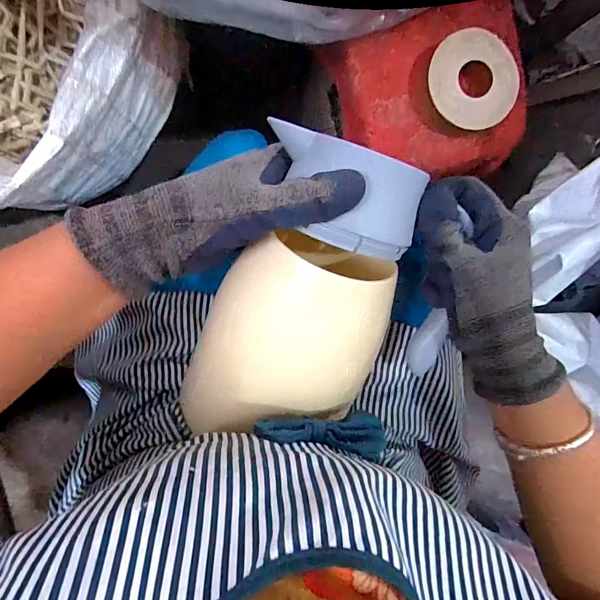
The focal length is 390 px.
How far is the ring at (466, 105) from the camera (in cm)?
41.0
